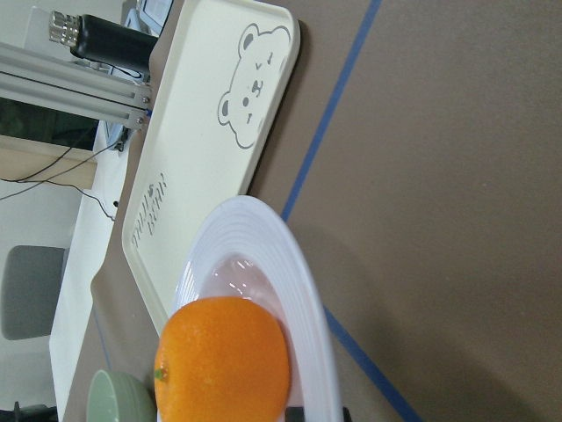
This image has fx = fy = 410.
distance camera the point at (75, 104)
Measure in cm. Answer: 55 cm.
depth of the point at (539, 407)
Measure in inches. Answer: Close to 7 in.
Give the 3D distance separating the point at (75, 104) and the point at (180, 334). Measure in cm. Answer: That's roughly 48 cm.
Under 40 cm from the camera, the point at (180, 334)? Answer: Yes
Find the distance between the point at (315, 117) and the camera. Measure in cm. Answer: Looks like 33 cm.
